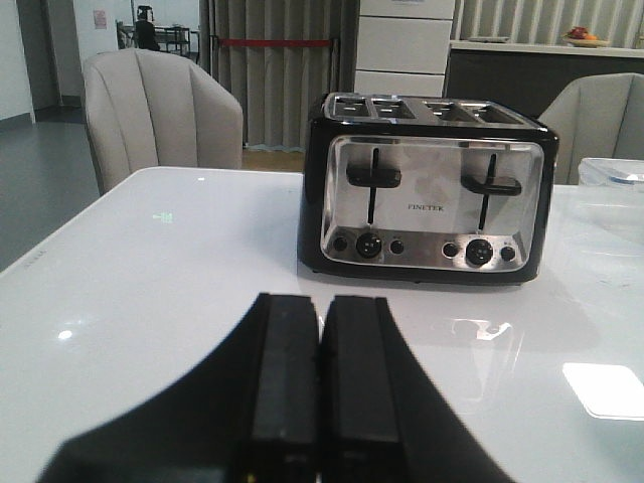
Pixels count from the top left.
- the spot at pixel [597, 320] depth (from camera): 49.4 cm
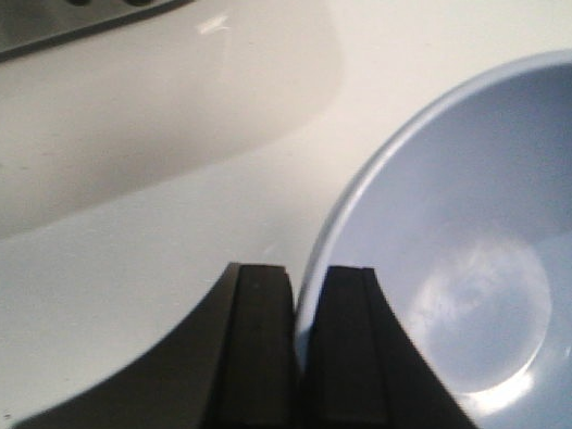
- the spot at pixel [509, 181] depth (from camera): 15.1 cm
